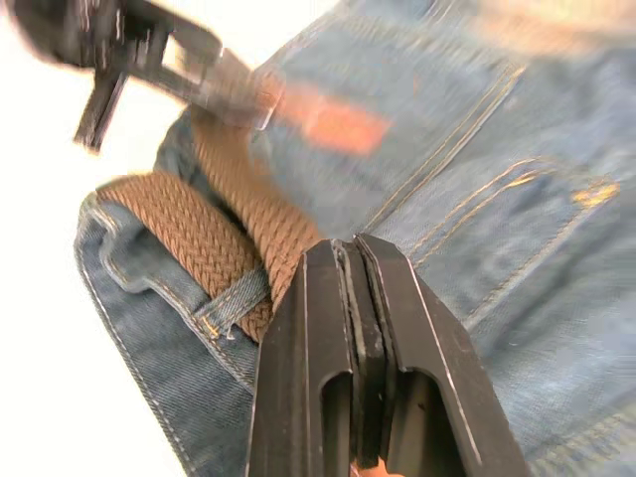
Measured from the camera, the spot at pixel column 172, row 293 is 15.4 cm away.
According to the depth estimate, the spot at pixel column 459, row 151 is 21.2 cm from the camera.
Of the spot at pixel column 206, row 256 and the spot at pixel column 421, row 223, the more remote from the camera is the spot at pixel column 421, row 223.
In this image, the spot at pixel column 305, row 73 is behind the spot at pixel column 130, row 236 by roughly 11.1 cm.
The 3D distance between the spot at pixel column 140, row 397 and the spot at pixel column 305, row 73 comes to 22.3 cm.
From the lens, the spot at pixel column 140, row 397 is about 17.5 cm away.
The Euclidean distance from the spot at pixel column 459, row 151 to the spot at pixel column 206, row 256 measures 14.6 cm.
